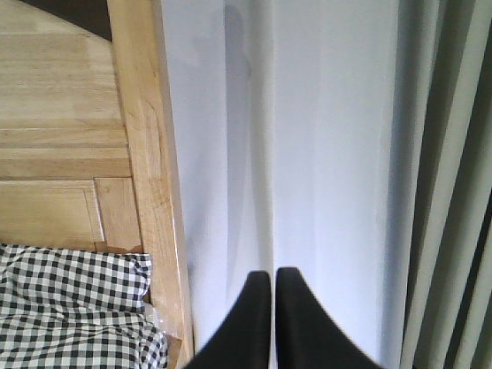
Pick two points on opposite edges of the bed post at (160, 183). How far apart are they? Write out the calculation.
Actual span: about 7.0 cm
Opposite edges: (135, 187), (177, 182)
Apparent span = sqrt((177 - 135)^2 + (187 - 182)^2) = 42 px
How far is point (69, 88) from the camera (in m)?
0.678
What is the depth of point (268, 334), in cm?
9.1
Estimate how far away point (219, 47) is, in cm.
77.5
